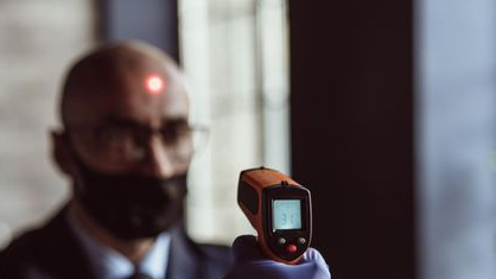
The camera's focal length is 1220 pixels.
Find the distance between the infrared thermometer and the camera. Reply in plain English. Along the camera's viewing axis, the infrared thermometer is 2.8ft out.
Work out how far the black face mask is from the camera's viewpoint. Reply in plain English. Along the camera's viewing axis, the black face mask is 4.4ft out.
How far is the surface at 484,214 from where the picture was taken? Reply in plain English. In this image, the depth of the surface at 484,214 is roughly 5.9ft.
The eyeglasses at 138,140 from the infrared thermometer at 277,213, distance? Reply in plain English. Straight-line distance, the eyeglasses at 138,140 to the infrared thermometer at 277,213: 1.6ft.
Determine whether the surface at 413,154 or the eyeglasses is closer to the camera. Reply in plain English. Comparing the surface at 413,154 with the eyeglasses, the nearer to the camera is the eyeglasses.
What depth would a depth sensor at the camera report for the surface at 102,179? Reply in plain English. The depth at the surface at 102,179 is 4.5ft.
